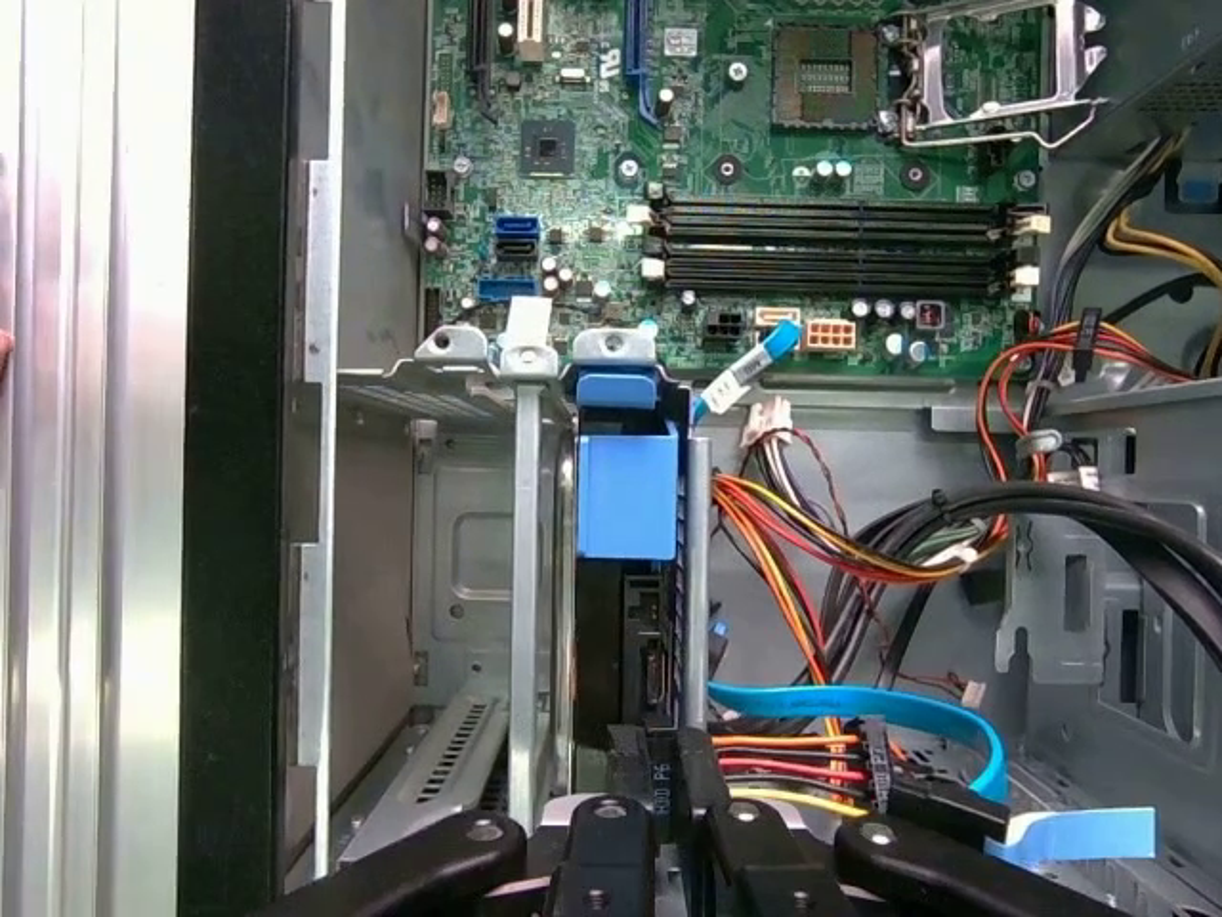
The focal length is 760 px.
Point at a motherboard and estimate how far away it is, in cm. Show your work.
Pixel: (690, 170)
Endpoints: (425, 185), (1039, 189)
Size in the image = √((1039 − 425)² + (189 − 185)²) = 614 px
Physical size ≈ 24.4 cm
Depth = focal length × physical size / size in the image = 760 × 24.4 / 614 = 30.2 cm
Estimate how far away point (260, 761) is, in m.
0.144
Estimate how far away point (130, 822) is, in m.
0.320
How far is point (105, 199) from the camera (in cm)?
31.9
